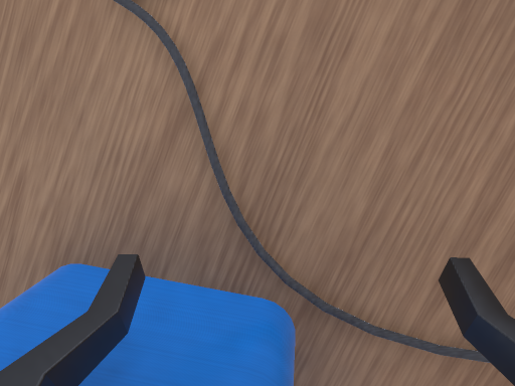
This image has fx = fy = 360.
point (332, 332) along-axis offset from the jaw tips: 0.6 inches
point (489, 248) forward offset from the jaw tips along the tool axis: 1.1 inches
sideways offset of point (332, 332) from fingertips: 0.9 inches to the right
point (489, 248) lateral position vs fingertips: 3.4 inches to the right
